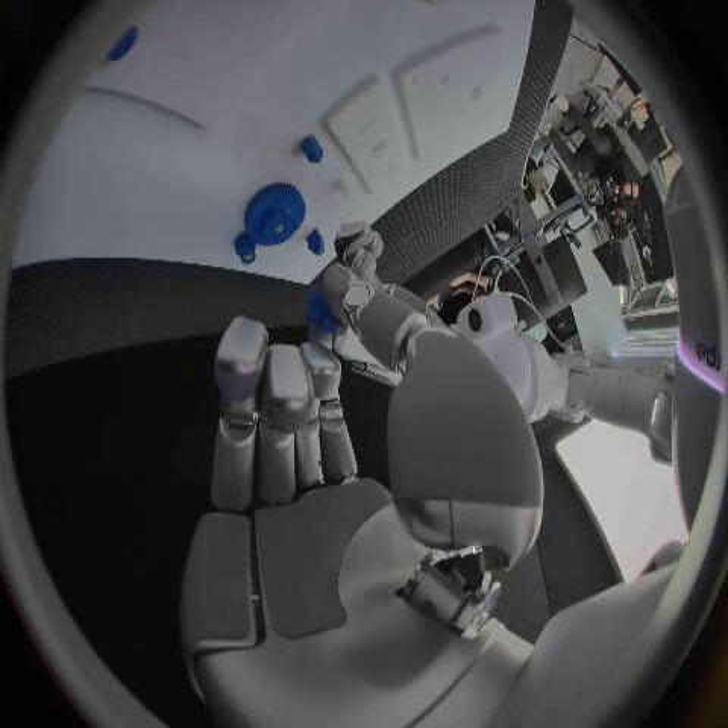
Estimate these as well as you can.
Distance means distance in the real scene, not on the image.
[request] need distance the spot at <428, 164> to the spot at <219, 182>
[reply] around 9.5 inches
[request] Which one is more in the foreground, the spot at <293, 261> or the spot at <393, 163>?
[reply] the spot at <393, 163>
[request] What's the camera depth reading for the spot at <247, 217>?
[reply] around 5.9 inches
[request] Estimate the true distance between the spot at <393, 163> and the spot at <247, 217>.
[reply] around 6.4 inches
[request] The spot at <428, 164> is how far from the camera?
[reply] around 8.2 inches
